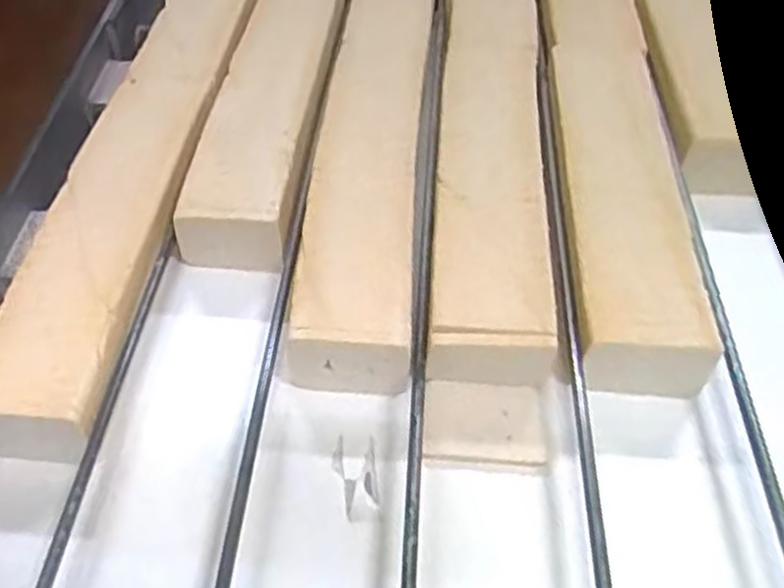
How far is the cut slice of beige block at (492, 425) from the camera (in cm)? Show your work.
Endpoints: (423, 425), (543, 425)
Actual size ≈ 7.3 cm
Size in the image = 543 − 423 = 120 px
Focal length ≈ 780 px
Distance = focal length × actual size ÷ size in the image = 780 × 7.3 ÷ 120 = 47.5 cm
